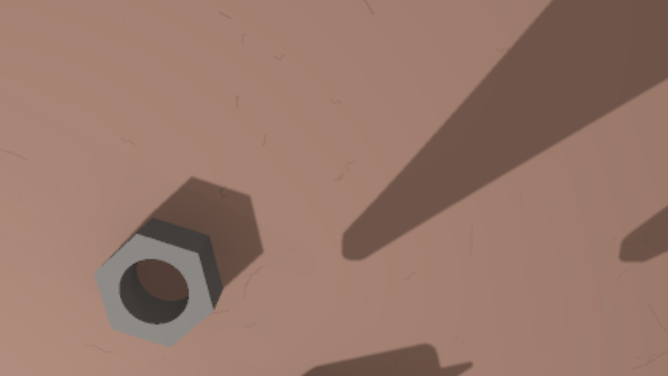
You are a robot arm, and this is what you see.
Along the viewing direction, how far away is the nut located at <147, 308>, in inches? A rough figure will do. 6 in
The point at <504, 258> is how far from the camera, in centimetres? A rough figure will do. 16 cm
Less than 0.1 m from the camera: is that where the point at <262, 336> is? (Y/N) N
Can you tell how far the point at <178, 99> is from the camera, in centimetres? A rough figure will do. 15 cm
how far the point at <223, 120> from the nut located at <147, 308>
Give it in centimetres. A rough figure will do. 5 cm
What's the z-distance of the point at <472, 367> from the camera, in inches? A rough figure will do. 6 in
